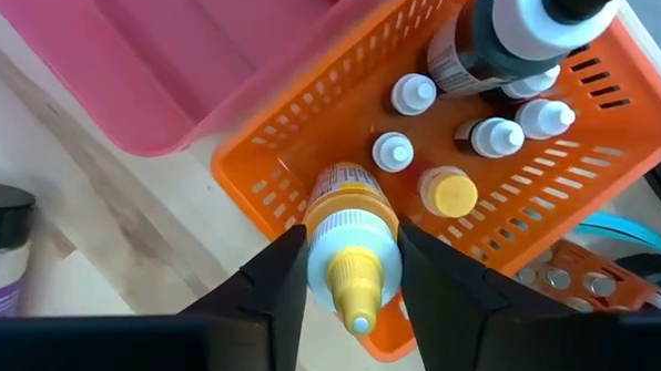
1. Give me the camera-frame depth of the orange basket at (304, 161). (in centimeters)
Looks like 19.4 centimeters.
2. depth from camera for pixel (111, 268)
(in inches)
Around 8.1 inches.
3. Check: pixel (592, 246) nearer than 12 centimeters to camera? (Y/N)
N.
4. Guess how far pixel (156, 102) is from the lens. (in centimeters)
It's 17.9 centimeters away.
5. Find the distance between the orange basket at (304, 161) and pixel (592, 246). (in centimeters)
About 16.5 centimeters apart.
